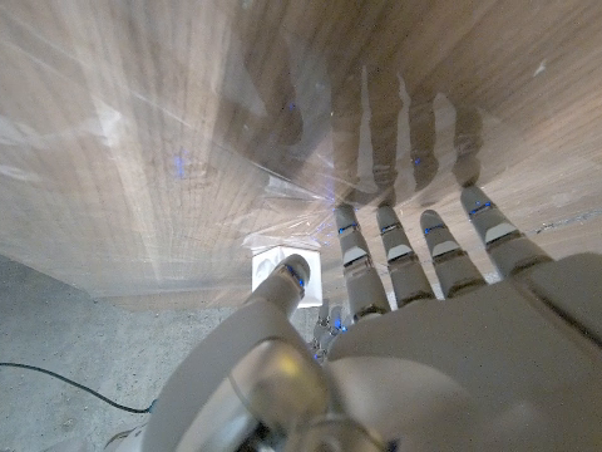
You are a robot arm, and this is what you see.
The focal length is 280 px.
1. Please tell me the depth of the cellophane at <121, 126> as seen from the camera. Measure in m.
0.099
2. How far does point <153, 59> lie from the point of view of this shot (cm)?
7.8
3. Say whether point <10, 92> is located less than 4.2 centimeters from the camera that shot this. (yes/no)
No
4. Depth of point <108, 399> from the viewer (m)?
0.795
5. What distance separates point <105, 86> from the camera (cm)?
8.6
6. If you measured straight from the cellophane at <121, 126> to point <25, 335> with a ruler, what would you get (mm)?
1009
